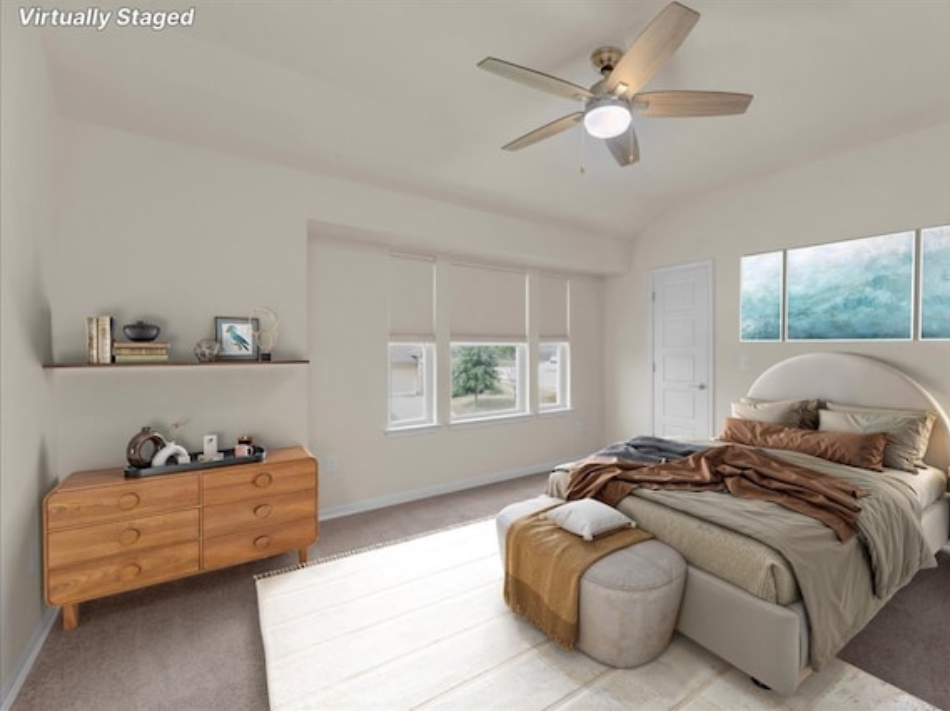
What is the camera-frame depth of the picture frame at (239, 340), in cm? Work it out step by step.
Opposite edges: (215, 337), (258, 337)
Real size across the view ≈ 29.8 cm
Size in pixels = 258 - 215 = 43 px
Focal length ≈ 450 px
Depth = focal length · real size / size in pixels = 450 · 29.8 / 43 = 311.9 cm
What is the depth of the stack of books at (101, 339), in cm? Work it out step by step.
Opposite edges: (100, 315), (99, 365)
Real size across the view ≈ 28.0 cm
Size in pixels = √((100 - 99)² + (365 - 315)²) = 50 px
Depth = focal length · real size / size in pixels = 450 · 28.0 / 50 = 252.0 cm
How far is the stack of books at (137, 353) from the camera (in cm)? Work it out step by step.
Opposite edges: (112, 352), (169, 352)
Real size across the view ≈ 33.0 cm
Size in pixels = 169 - 112 = 57 px
Depth = focal length · real size / size in pixels = 450 · 33.0 / 57 = 260.5 cm
